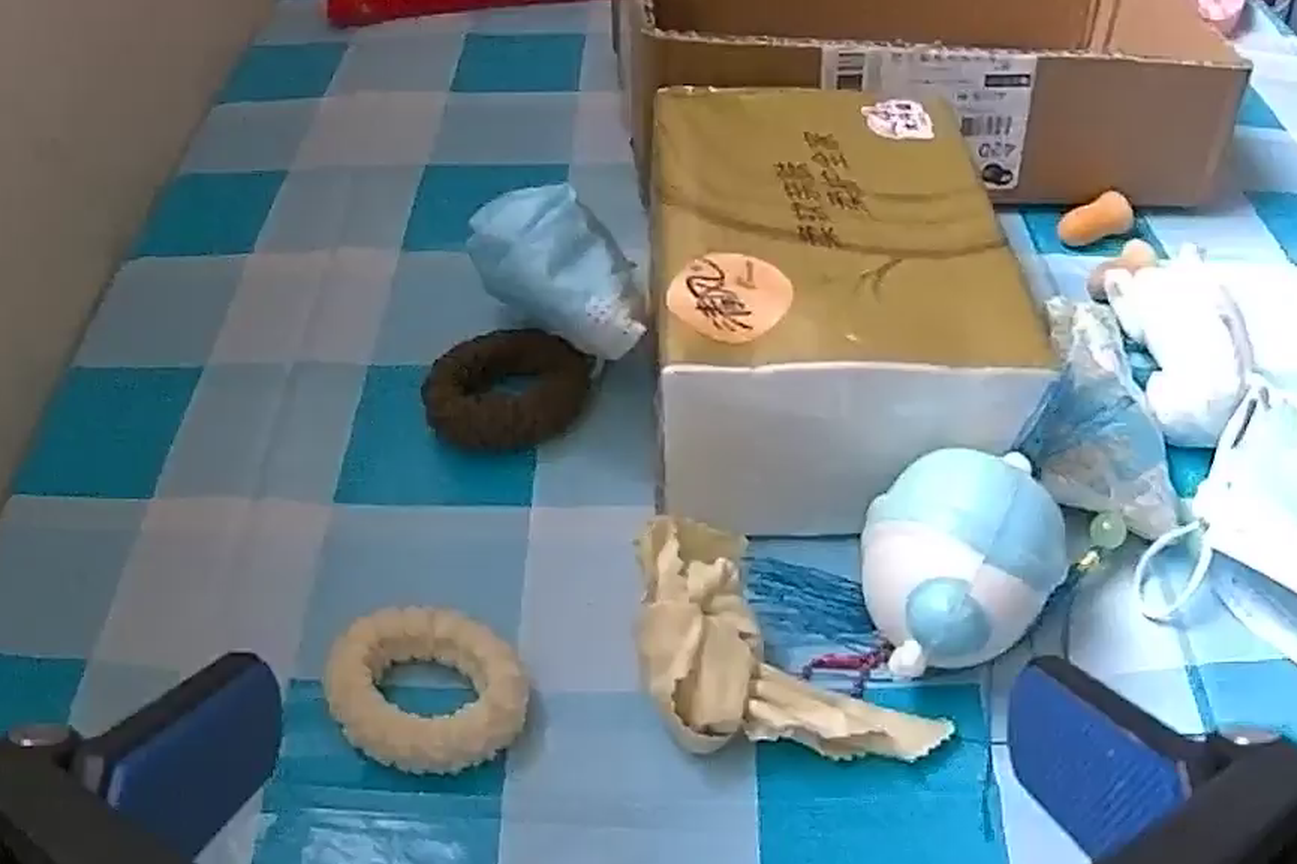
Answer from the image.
- If you counted objects on each side of the photo's vertical midline, which side's count, right or left, would include the white plush toy at (1179, 310)?
= right
- In a NumPy image array indexed as img[row, col] with row 0 at the top, is the row index of the white plush toy at (1179, 310) smaller than that of the blue-white plush at (962, 554)?
= yes
- Which image half, right or left, should the arm drop a lid in so it is on the other side from the blue-white plush at (962, 554)?
= left
- In which direction, rightward or leftward from the camera, would a sideways sweep of the blue-white plush at (962, 554) bring it into contact with the white plush toy at (1179, 310)?
= rightward
